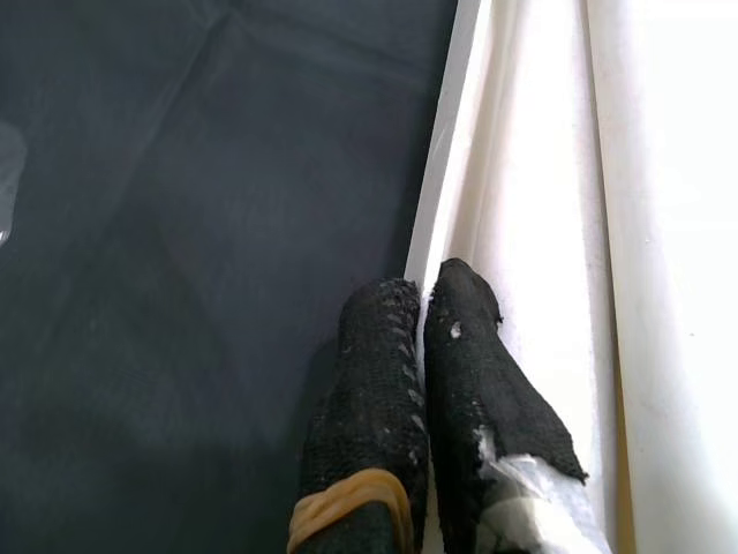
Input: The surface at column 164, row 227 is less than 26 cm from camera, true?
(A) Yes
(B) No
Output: (A)
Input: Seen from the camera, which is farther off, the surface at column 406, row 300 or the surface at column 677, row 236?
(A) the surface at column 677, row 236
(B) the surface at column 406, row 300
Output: (A)
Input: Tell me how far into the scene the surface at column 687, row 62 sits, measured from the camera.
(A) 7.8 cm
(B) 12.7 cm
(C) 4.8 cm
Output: (B)
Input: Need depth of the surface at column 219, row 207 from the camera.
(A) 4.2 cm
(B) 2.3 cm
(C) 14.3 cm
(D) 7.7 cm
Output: (C)
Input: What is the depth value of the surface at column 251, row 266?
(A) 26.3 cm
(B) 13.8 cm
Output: (B)
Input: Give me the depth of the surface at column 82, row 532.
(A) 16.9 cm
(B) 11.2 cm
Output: (B)
